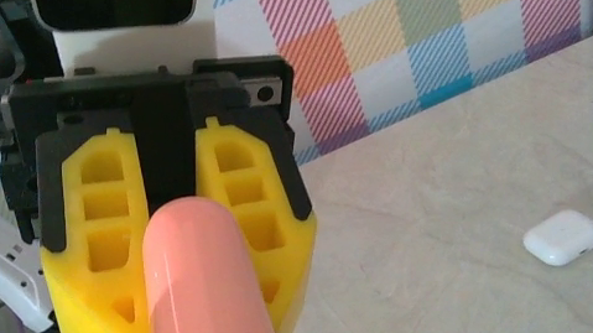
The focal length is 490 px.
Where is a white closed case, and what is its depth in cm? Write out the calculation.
Location: (563, 238)
Edge pixels: (534, 254), (592, 220)
Span in the image = √((592 − 534)² + (254 − 220)²) = 67 px
True span ≈ 5.9 cm
Depth = focal length × true span ÷ span in the image = 490 × 5.9 ÷ 67 = 43.1 cm
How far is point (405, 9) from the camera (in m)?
0.684
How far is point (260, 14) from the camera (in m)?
0.661
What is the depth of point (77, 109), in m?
0.144
